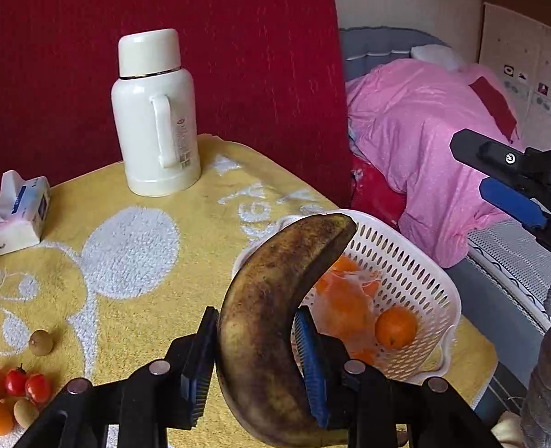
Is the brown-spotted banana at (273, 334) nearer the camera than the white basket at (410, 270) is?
yes

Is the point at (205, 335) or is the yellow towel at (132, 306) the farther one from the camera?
the yellow towel at (132, 306)

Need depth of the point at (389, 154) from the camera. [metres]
about 1.135 m

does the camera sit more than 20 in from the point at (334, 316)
no

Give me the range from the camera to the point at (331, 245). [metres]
about 0.128 m

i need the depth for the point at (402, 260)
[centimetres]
about 25.0 cm

